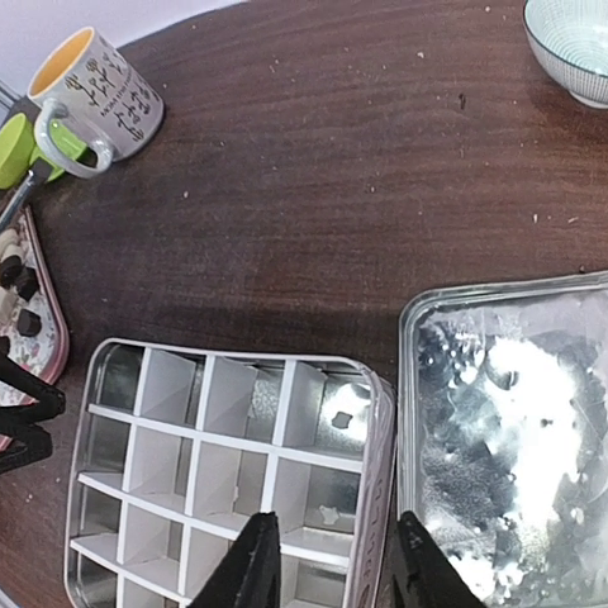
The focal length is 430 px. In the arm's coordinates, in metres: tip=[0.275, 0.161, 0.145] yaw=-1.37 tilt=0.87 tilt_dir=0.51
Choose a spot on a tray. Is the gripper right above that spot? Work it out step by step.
Tray: at (198, 440)
Going straight down, the gripper lands at: (417, 496)
Gap right in the image: about -0.099 m
Gap up in the image: about 0.029 m
Image right, in the arm's axes = (cos(yaw), sin(yaw)) = (cos(-1.37), sin(-1.37)) = (0.199, -0.980)
Image up, in the arm's axes = (-sin(yaw), cos(yaw)) = (0.980, 0.199)
Move = gap right * image right + gap up * image up = -0.099 * (0.199, -0.980) + 0.029 * (0.980, 0.199) = (0.009, 0.103) m
Target = tip + move = (0.275, 0.161) + (0.009, 0.103) = (0.284, 0.264) m
Distance to move = sqrt(0.009^2 + 0.103^2) = 0.103 m
Lined up (within 0.02 m)? 0.103 >= 0.02, so no
